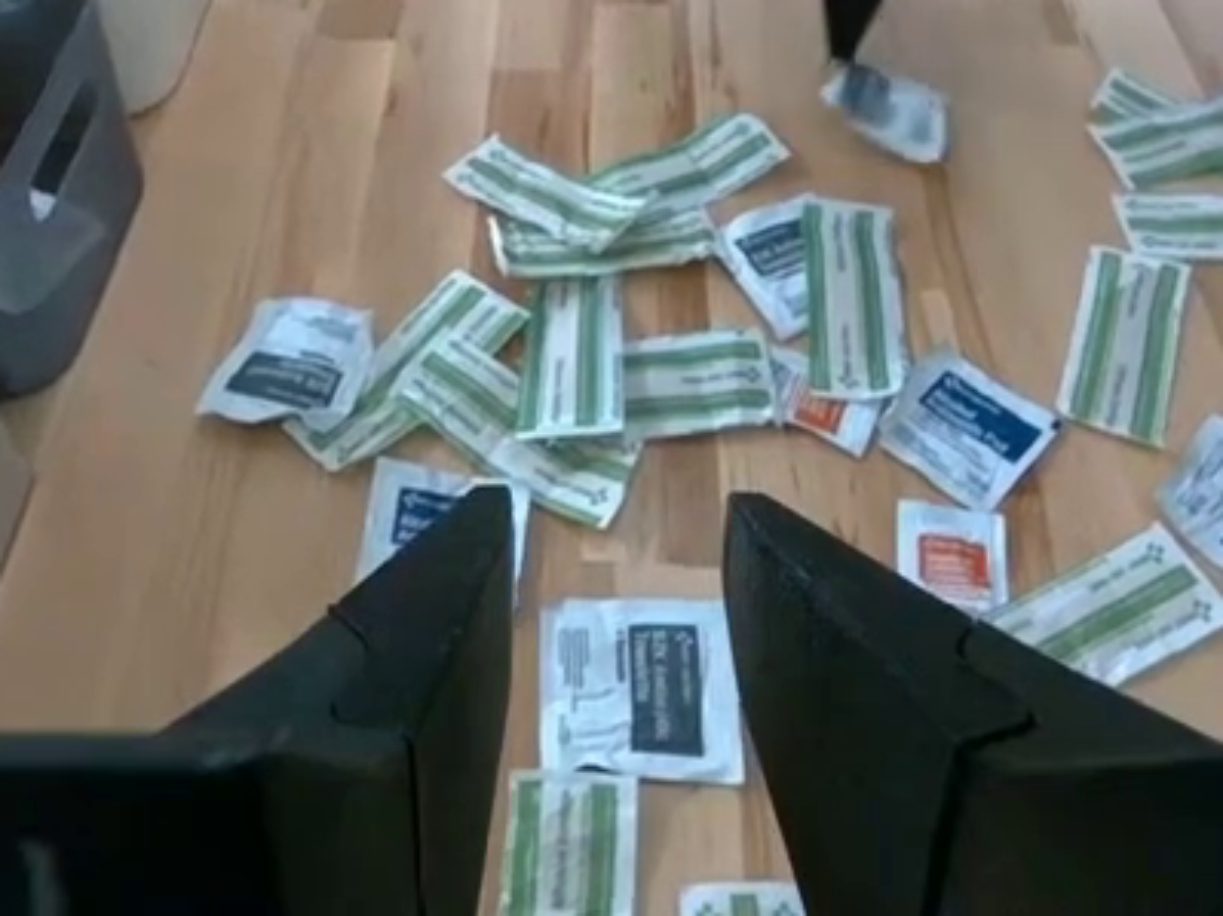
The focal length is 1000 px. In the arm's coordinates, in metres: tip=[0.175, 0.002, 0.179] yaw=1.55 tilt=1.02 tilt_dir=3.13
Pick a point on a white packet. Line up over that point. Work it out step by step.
White packet: pixel (642, 696)
Going straight down, the gripper lands at: (591, 897)
Offset right in the picture ~ 0.016 m
Offset up in the picture ~ 0.050 m
Picture right, in the arm's axes = (cos(yaw), sin(yaw)) = (cos(1.55), sin(1.55)) = (0.021, 1.000)
Picture up, in the arm's axes = (-sin(yaw), cos(yaw)) = (-1.000, 0.021)
Move = offset right * picture right + offset up * picture up = 0.016 * (0.021, 1.000) + 0.050 * (-1.000, 0.021) = (-0.050, 0.017) m
Goal = tip + move = (0.175, 0.002) + (-0.050, 0.017) = (0.125, 0.019) m
Distance to move = sqrt((-0.050)**2 + 0.017**2) = 0.053 m
Lined up already (within 0.02 m)? 0.053 >= 0.02, so no
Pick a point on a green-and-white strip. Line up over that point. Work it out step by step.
Green-and-white strip: pixel (1120, 375)
Going straight down, the gripper lands at: (591, 897)
Offset right in the picture ~ 0.187 m
Offset up in the picture ~ 0.160 m
Picture right, in the arm's axes = (cos(yaw), sin(yaw)) = (cos(1.55), sin(1.55)) = (0.021, 1.000)
Picture up, in the arm's axes = (-sin(yaw), cos(yaw)) = (-1.000, 0.021)
Move = offset right * picture right + offset up * picture up = 0.187 * (0.021, 1.000) + 0.160 * (-1.000, 0.021) = (-0.156, 0.190) m
Goal = tip + move = (0.175, 0.002) + (-0.156, 0.190) = (0.019, 0.192) m
Distance to move = sqrt((-0.156)**2 + 0.190**2) = 0.246 m
Lined up already (within 0.02 m)? 0.246 >= 0.02, so no
